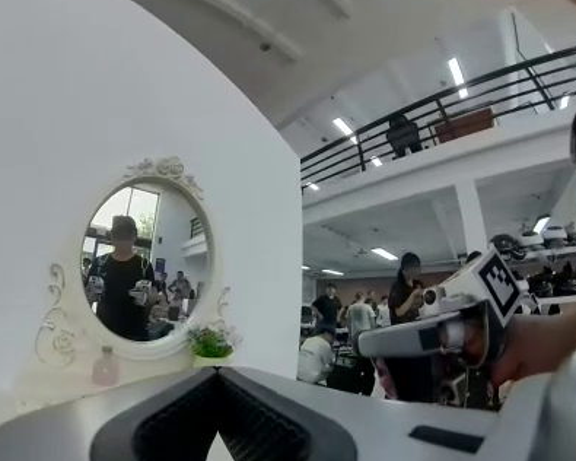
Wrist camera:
Depth of the spot at (349,244) from the viewer?
529.7 centimeters.
Of the spot at (238,359) and the spot at (382,365), is the latter farther from the camera?
No.
In this picture, how far from the camera is the spot at (61,117)?
45.8 centimeters.
Find the real distance, not the image one, between the spot at (238,359) and the spot at (148,366).
38.2 centimeters.
